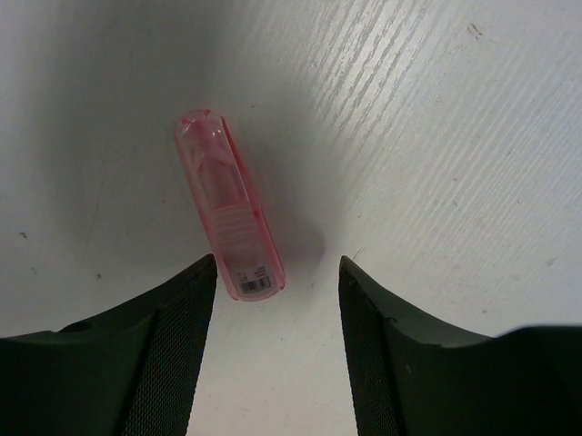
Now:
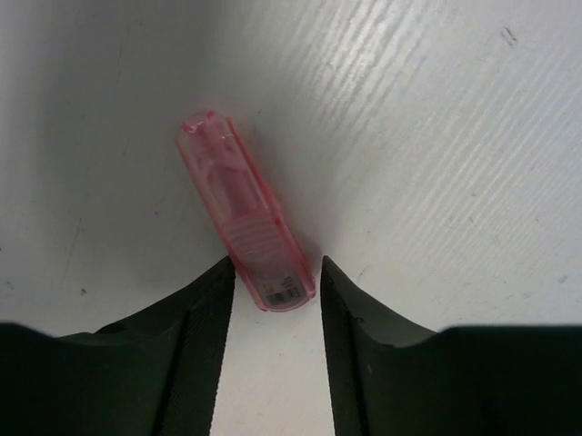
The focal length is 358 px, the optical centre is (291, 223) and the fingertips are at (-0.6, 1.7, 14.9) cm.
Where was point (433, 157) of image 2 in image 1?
[414, 144]
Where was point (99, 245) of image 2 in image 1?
[113, 233]
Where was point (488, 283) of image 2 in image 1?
[477, 266]
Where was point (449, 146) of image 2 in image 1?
[429, 133]
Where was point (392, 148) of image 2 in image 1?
[375, 136]
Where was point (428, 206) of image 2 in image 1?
[413, 191]
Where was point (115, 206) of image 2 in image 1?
[127, 196]
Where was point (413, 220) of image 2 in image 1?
[400, 204]
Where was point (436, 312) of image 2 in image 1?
[430, 295]
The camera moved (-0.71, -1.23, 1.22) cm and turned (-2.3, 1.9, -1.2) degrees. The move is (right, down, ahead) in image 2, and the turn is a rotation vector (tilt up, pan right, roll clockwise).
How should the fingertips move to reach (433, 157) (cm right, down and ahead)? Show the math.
Match in image 1: (414, 144)
Lens distortion: small
With the camera's turn undone = (414, 144) rotated by (2.3, -1.9, 1.2) degrees = (404, 132)
Disparity in x = 404 - 433 = -29 px
Pixels from centre = 404 - 291 = 113 px
Depth = (focal length * move right - pixels from centre * move ahead) / disparity = (358 * (-0.71) - 113 * 1.22) / (-29) = (-254.18 - 137.86) / (-29) = -392.04 / (-29) = 13.5 cm
Right of the camera = (x - centre x) * depth / focal length = (433 - 291) * 13.5 / 358 = 5.4 cm
Down from the camera = (y - centre y) * depth / focal length = (157 - 223) * 13.5 / 358 = -2.5 cm
From the fingertips = (right, down, depth) - fingertips = (5.4, -2.5, 13.5) - (-0.6, 1.7, 14.9) = (6.0, -4.2, -1.4) cm
Between the fingers? no
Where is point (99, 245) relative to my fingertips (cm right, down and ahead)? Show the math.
Match in image 1: (113, 233)
Lens distortion: small
With the camera's turn undone = (113, 233) rotated by (2.3, -1.9, 1.2) degrees = (98, 215)
Disparity in y = 215 - 245 = -30 px
Pixels from centre = 215 - 223 = -8 px
Depth = (focal length * move down - pixels from centre * move ahead) / disparity = (358 * (-1.23) - (-8) * 1.22) / (-30) = (-440.34 - (-9.76)) / (-30) = -430.58 / (-30) = 14.4 cm
Right of the camera = (x - centre x) * depth / focal length = (99 - 291) * 14.4 / 358 = -7.7 cm
Down from the camera = (y - centre y) * depth / focal length = (245 - 223) * 14.4 / 358 = 0.9 cm
From the fingertips = (right, down, depth) - fingertips = (-7.7, 0.9, 14.4) - (-0.6, 1.7, 14.9) = (-7.1, -0.8, -0.5) cm
Between the fingers? no
